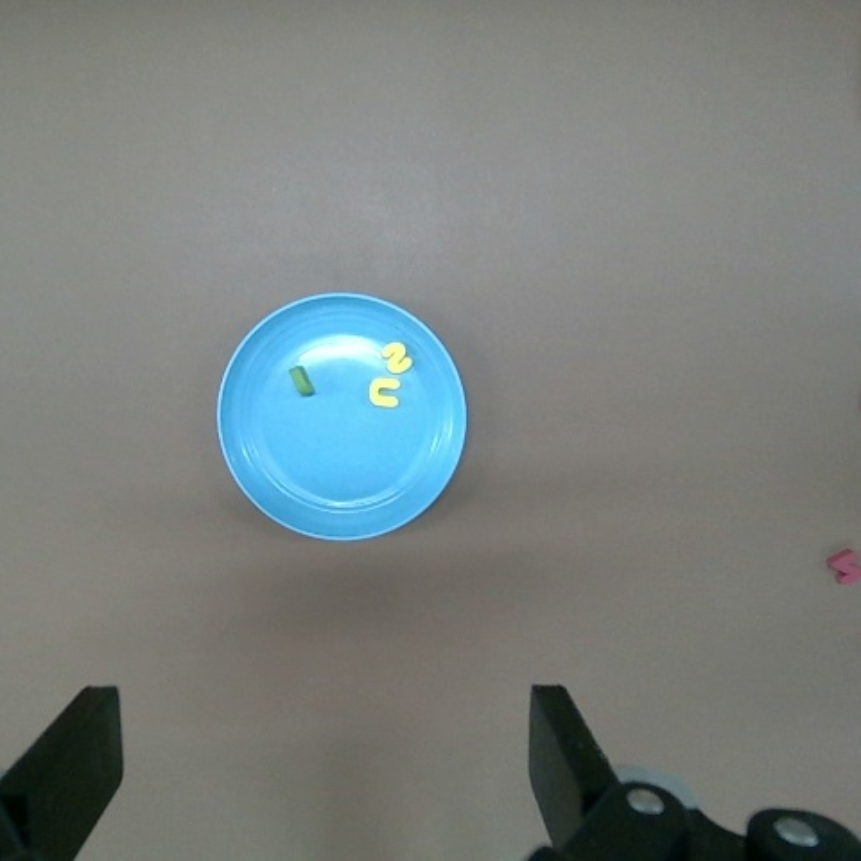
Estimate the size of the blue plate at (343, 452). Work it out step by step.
Actual size ≈ 19.6 cm
Opposite edges: (217, 417), (465, 417)
Size in pixels = 465 − 217 = 248 px
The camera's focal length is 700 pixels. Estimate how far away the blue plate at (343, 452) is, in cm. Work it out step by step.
Depth = focal length × actual size / size in pixels = 700 × 19.6 / 248 = 55.3 cm
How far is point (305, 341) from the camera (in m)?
0.558
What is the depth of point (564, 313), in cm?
55.7
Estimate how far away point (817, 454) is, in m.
0.569
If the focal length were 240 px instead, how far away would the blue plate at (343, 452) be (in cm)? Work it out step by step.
Depth = focal length × actual size / size in pixels = 240 × 19.6 / 248 = 19.0 cm
